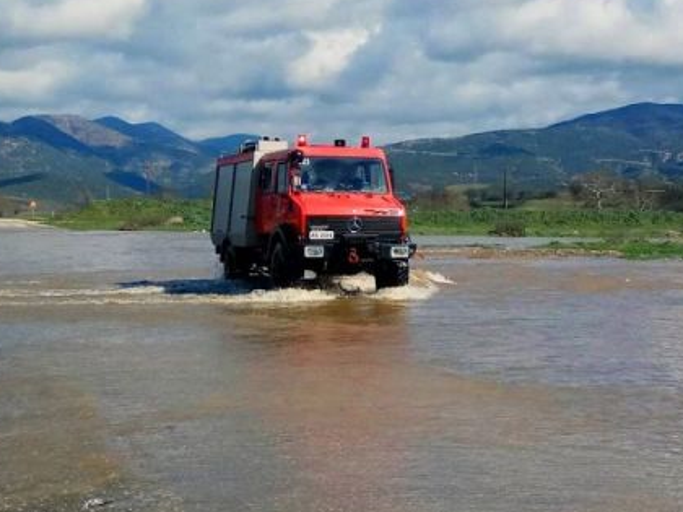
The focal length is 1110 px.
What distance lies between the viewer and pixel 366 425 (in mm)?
8277

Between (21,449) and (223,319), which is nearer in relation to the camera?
(21,449)

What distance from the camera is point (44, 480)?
6530 millimetres

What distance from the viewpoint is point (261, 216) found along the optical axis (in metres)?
20.9

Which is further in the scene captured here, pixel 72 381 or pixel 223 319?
pixel 223 319

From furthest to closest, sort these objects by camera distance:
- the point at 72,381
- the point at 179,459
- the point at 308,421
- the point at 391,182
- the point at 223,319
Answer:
1. the point at 391,182
2. the point at 223,319
3. the point at 72,381
4. the point at 308,421
5. the point at 179,459

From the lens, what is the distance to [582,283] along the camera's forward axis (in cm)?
2418

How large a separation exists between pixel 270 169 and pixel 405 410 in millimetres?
12097

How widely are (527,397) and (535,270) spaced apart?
1988 centimetres

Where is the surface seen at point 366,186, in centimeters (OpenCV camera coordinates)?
(44, -122, 1941)

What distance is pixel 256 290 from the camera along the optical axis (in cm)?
2096

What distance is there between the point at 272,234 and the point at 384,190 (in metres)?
2.22

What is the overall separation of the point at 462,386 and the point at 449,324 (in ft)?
18.2

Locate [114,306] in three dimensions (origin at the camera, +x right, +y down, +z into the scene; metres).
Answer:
(-3.72, 0.83, 18.26)

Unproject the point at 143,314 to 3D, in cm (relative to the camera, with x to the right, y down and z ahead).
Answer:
(-300, 89, 1690)

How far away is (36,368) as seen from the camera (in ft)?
36.9

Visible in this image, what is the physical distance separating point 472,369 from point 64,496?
5.84 meters

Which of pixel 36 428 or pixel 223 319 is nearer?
pixel 36 428

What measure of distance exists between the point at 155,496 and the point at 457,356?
6.48m

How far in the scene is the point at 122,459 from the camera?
7.11m

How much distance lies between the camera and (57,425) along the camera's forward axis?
824cm

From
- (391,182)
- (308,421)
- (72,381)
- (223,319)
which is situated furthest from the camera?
(391,182)

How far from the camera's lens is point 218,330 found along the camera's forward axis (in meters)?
14.8
